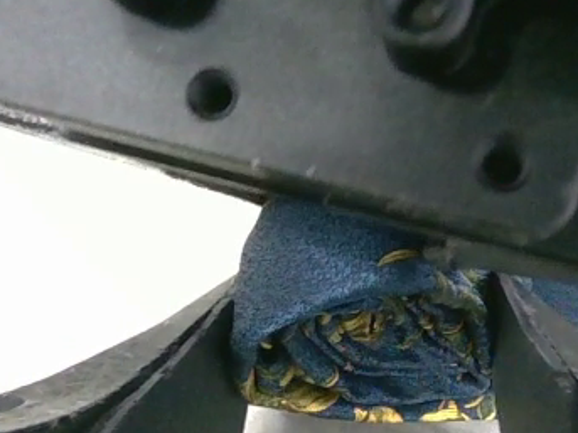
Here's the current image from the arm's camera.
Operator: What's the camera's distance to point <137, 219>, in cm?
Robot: ~18.0 cm
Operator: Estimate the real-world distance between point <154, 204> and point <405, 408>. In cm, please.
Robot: ~8.6 cm
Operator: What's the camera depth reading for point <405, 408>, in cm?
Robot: ~13.4 cm
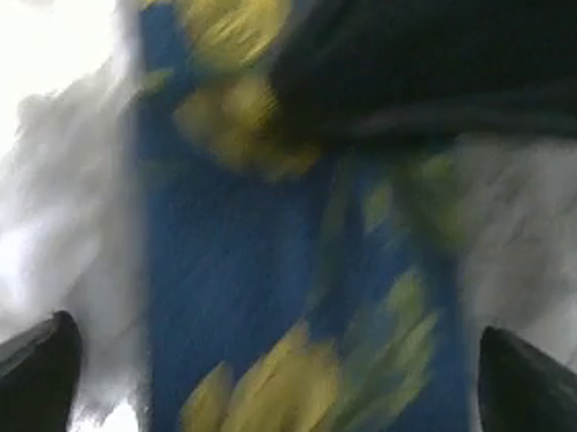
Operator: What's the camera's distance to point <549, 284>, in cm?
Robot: ~15.9 cm
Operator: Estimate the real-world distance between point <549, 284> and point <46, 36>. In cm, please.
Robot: ~10.5 cm
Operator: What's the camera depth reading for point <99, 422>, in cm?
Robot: ~15.8 cm
